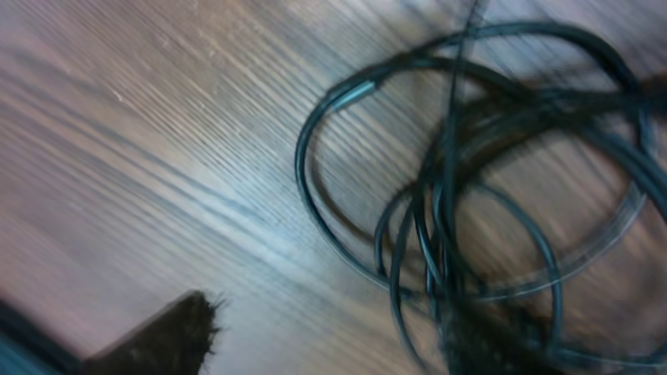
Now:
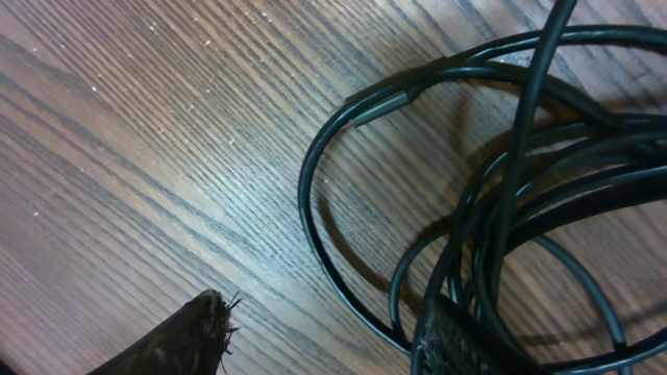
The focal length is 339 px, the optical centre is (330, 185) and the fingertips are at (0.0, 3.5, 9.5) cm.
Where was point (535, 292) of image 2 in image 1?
[488, 235]
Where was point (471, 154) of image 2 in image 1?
[430, 128]
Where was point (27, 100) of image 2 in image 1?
[64, 112]
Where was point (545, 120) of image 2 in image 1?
[483, 96]
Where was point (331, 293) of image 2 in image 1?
[328, 251]
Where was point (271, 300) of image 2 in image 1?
[279, 262]
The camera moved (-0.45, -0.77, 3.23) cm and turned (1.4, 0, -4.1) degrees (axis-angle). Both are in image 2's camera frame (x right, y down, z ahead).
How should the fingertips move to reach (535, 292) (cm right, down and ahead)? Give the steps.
Match in image 1: (488, 235)
Lens distortion: small
Without the rotation = (488, 235) rotated by (-1.4, 0, 4.1) degrees = (484, 255)
Parallax in x = 484 - 535 = -51 px
Pixels from centre = 484 - 330 = 154 px
Depth = (focal length · move right - pixels from centre · move ahead) / parallax = (339 · (-0.45) - 154 · 3.23) / (-51) = (-152.55 - 497.42) / (-51) = -649.97 / (-51) = 12.7 cm
Right of the camera = (x - centre x) · depth / focal length = (535 - 330) · 12.7 / 339 = 7.7 cm
Down from the camera = (y - centre y) · depth / focal length = (292 - 185) · 12.7 / 339 = 4.0 cm
Offset = (right, down, depth) - fingertips = (7.7, 4.0, 12.7) - (0.0, 3.5, 9.5) = (7.7, 0.5, 3.2) cm
Would the fingertips close on that exact spot? no
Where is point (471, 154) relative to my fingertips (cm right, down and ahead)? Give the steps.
Match in image 1: (430, 128)
Lens distortion: small
Without the rotation = (430, 128) rotated by (-1.4, 0, 4.1) degrees = (433, 144)
Parallax in x = 433 - 471 = -38 px
Pixels from centre = 433 - 330 = 103 px
Depth = (focal length · move right - pixels from centre · move ahead) / parallax = (339 · (-0.45) - 103 · 3.23) / (-38) = (-152.55 - 332.69) / (-38) = -485.24 / (-38) = 12.8 cm
Right of the camera = (x - centre x) · depth / focal length = (471 - 330) · 12.8 / 339 = 5.3 cm
Down from the camera = (y - centre y) · depth / focal length = (154 - 185) · 12.8 / 339 = -1.2 cm
Offset = (right, down, depth) - fingertips = (5.3, -1.2, 12.8) - (0.0, 3.5, 9.5) = (5.3, -4.7, 3.3) cm
Would the fingertips close on that exact spot? no
